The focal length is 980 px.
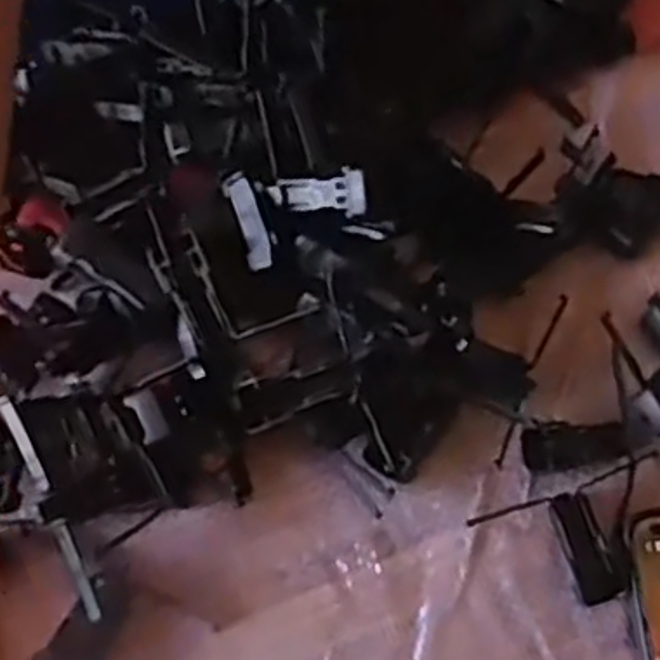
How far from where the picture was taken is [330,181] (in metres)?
0.41

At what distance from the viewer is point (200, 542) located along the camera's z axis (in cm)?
39.0

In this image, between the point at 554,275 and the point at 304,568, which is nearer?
the point at 304,568

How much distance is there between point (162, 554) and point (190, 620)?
0.03 metres

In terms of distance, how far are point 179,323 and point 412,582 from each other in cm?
14.0

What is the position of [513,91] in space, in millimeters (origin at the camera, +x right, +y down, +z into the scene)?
(91, -117, 491)

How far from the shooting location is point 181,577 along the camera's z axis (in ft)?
1.26

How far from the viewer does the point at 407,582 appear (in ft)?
1.25

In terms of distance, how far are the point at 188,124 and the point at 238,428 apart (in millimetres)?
131

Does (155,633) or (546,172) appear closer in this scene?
(155,633)

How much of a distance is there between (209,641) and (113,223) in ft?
0.57

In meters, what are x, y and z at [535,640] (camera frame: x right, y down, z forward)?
(0.080, 0.122, 0.368)

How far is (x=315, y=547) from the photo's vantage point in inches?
15.32

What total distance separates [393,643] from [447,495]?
2.54 inches

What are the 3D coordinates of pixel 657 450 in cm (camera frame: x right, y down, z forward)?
(13.8, 5.0, 39.7)

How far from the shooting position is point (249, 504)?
1.305 ft

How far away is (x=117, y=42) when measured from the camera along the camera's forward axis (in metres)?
0.45

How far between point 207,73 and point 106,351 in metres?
0.12

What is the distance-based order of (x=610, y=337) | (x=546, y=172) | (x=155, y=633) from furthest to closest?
(x=546, y=172), (x=610, y=337), (x=155, y=633)

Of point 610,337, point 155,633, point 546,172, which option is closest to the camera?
point 155,633

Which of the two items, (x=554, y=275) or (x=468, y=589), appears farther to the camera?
(x=554, y=275)

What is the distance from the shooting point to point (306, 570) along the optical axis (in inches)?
15.15

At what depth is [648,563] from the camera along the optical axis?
1.226 ft
